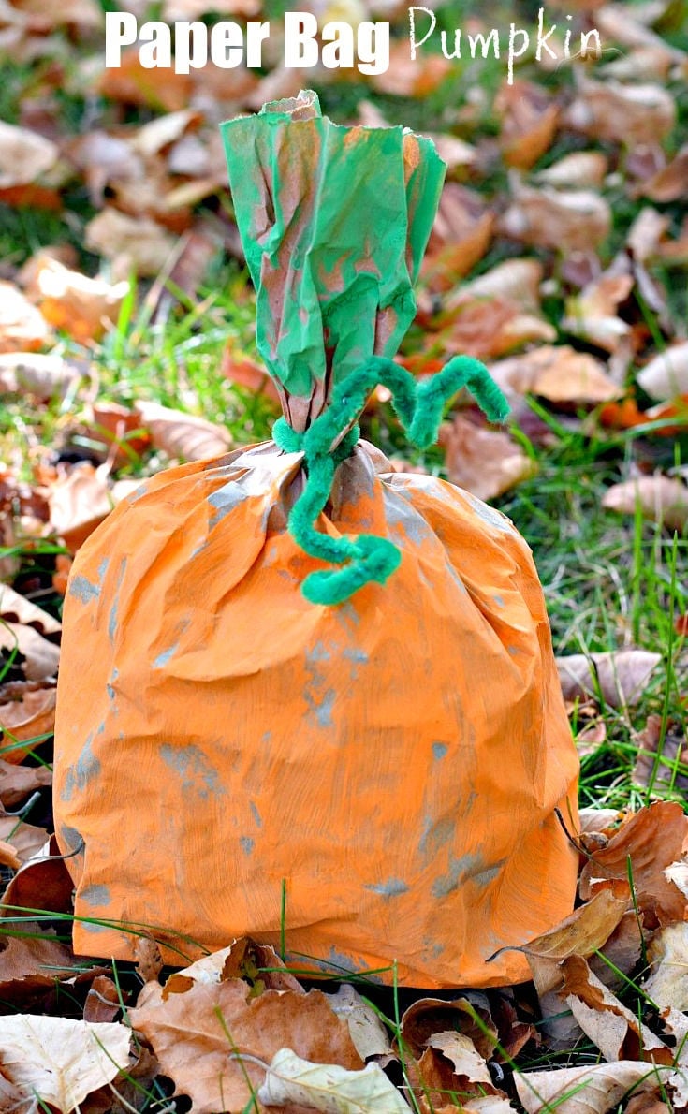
From where this photo was taken, how far away is the fallen leaf at 576,935? Answer in m. Return JSON. -> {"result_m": 0.574}
Check whether the width of the paper bag pumpkin at 295,692 is under 0.34 m. Return JSON. -> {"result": true}
The length of the paper bag pumpkin at 295,692 is what? Answer in m. Return JSON. -> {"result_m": 0.257}
How far back from the lens is the paper bag pumpkin at 295,692? Answer in m. Return JSON. -> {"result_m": 0.540}
In three-dimensional space, how far apart are the curled dead leaf at 607,675 and the fallen leaf at 576,935? Answer in m. Return JSON. -> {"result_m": 0.177}
